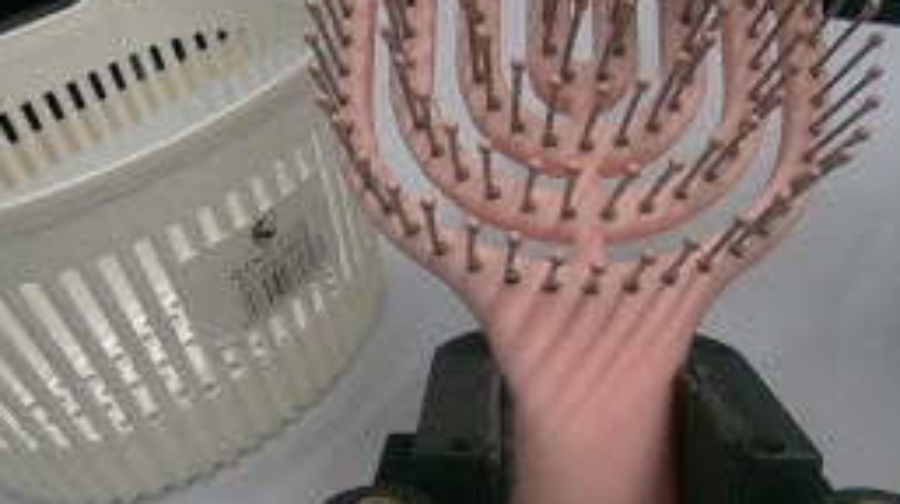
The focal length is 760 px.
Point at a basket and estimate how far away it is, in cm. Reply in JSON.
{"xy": [75, 236], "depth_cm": 16.1}
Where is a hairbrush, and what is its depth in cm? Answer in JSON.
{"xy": [583, 166], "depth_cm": 9.0}
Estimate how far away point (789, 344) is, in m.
0.253
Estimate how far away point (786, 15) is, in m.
0.091
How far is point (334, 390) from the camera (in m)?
0.252
